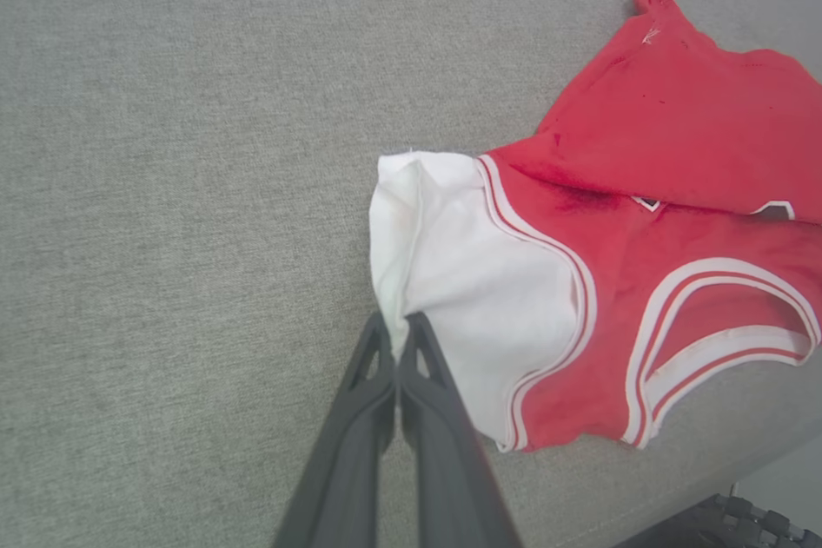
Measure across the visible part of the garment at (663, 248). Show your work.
Physical size ≈ 19.2 cm
Edge pixels: (563, 93), (737, 363)
Apparent size = √((737 - 563)² + (363 - 93)²) = 321 px
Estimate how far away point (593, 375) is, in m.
0.212
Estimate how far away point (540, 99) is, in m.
0.261
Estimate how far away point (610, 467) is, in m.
0.216
